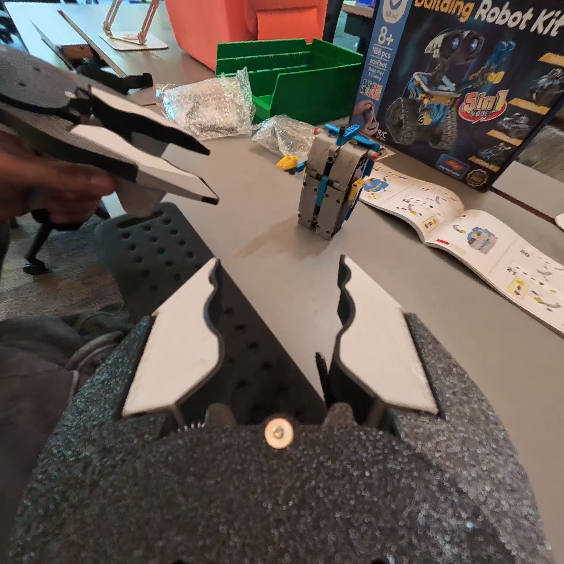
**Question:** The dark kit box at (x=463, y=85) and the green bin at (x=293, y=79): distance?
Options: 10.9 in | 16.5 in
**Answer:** 10.9 in

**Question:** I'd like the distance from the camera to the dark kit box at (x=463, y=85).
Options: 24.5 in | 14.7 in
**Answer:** 14.7 in

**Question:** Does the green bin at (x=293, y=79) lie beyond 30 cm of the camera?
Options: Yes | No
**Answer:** Yes

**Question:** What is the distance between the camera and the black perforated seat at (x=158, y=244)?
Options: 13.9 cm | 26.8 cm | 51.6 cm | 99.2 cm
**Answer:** 26.8 cm

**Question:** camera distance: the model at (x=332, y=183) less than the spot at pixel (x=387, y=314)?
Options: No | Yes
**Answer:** No

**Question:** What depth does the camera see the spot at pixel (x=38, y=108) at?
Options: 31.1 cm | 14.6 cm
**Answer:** 14.6 cm

